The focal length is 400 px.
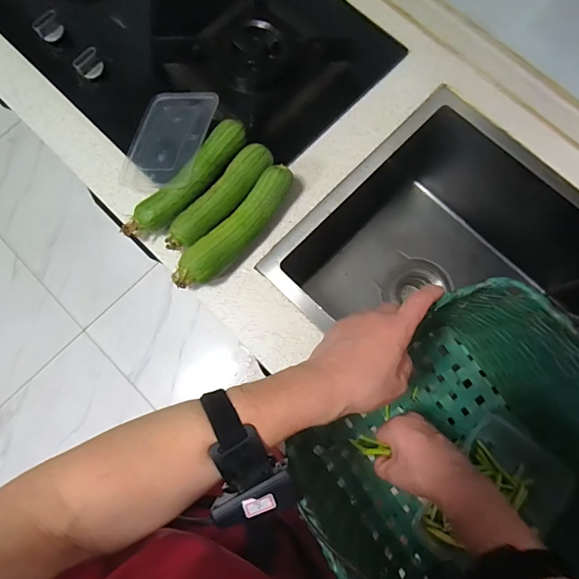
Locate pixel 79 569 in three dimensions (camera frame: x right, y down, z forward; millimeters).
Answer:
(-129, 172, 243)

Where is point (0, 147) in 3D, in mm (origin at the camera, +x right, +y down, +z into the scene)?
(-1025, -505, 1403)

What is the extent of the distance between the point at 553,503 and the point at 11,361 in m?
1.461

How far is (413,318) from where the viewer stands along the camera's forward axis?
355mm

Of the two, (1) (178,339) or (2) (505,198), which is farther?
(1) (178,339)

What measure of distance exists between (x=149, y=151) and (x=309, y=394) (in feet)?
1.518

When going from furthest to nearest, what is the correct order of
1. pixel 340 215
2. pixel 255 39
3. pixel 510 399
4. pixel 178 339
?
1. pixel 178 339
2. pixel 340 215
3. pixel 255 39
4. pixel 510 399

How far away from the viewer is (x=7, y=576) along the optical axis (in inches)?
8.28

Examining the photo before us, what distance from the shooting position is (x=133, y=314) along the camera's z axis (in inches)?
52.14

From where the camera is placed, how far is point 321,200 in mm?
604

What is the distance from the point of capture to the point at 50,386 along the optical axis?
124.8 cm

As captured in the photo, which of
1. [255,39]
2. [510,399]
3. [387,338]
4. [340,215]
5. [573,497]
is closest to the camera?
[387,338]

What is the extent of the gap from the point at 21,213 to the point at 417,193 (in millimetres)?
1321

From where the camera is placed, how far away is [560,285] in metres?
0.736

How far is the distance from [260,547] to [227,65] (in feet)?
2.126

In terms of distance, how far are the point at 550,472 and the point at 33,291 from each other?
1.454 meters

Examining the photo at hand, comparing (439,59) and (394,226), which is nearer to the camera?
(439,59)

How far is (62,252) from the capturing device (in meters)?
1.354

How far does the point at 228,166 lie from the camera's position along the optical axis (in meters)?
0.561

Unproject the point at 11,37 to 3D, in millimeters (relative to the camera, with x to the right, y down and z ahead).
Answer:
(-471, -428, 671)

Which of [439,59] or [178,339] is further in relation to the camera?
[178,339]

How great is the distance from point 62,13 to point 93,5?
2.86 inches

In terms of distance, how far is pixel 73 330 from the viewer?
130.7 cm
